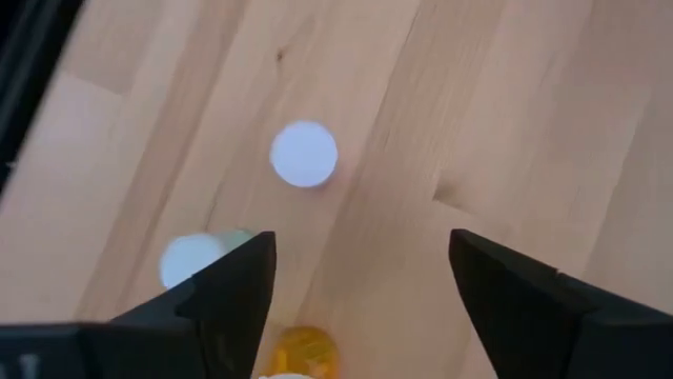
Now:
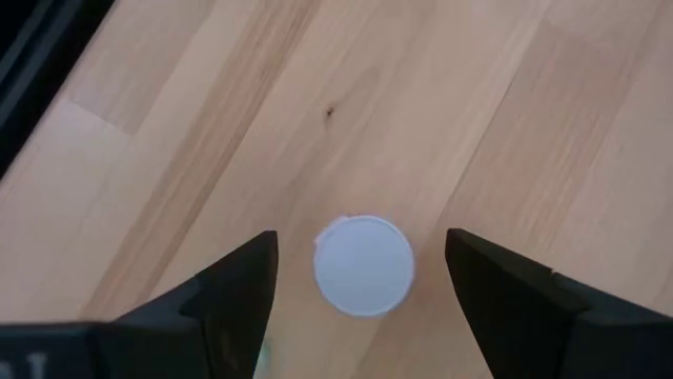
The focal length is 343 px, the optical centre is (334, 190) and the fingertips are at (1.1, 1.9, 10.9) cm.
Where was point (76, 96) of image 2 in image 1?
[73, 65]
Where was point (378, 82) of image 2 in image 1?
[314, 29]
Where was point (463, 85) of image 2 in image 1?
[377, 27]
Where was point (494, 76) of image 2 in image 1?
[400, 18]
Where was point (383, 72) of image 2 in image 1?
[317, 17]
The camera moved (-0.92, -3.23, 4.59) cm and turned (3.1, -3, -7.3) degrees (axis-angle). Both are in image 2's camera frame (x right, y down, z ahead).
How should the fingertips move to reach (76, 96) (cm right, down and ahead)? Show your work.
Match in image 1: (73, 65)
Lens distortion: small
Without the rotation = (73, 65) rotated by (-3.1, 3, 7.3) degrees = (121, 61)
Shift in x = 121 − 76 = 45 px
Pixels from centre = 121 − 334 = -213 px
Depth = (focal length × move right − pixels from centre × move ahead) ÷ shift = (343 × (-0.92) − (-213) × 4.59) ÷ 45 = (-315.56 − (-977.67)) ÷ 45 = 662.11 ÷ 45 = 14.7 cm
Right of the camera ≈ -11.2 cm
Down from the camera ≈ -4.1 cm
Offset = (right, down, depth) − fingertips = (-11.2, -4.1, 14.7) − (1.1, 1.9, 10.9) = (-12.3, -6.0, 3.8) cm
If I closed now, would that point be between the fingertips? no
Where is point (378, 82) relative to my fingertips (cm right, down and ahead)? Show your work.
Match in image 1: (314, 29)
Lens distortion: small
Without the rotation = (314, 29) rotated by (-3.1, 3, 7.3) degrees = (351, 51)
Shift in y = 51 − 82 = -31 px
Pixels from centre = 51 − 190 = -139 px
Depth = (focal length × move down − pixels from centre × move ahead) ÷ shift = (343 × (-3.23) − (-139) × 4.59) ÷ (-31) = (-1107.89 − (-638.01)) ÷ (-31) = -469.88 ÷ (-31) = 15.2 cm
Right of the camera = (x − centre x) × depth ÷ focal length = (378 − 334) × 15.2 ÷ 343 = 1.9 cm
Down from the camera = (y − centre y) × depth ÷ focal length = (82 − 190) × 15.2 ÷ 343 = -4.8 cm
Offset = (right, down, depth) − fingertips = (1.9, -4.8, 15.2) − (1.1, 1.9, 10.9) = (0.8, -6.7, 4.3) cm
If I closed now, would that point be between the fingertips? no
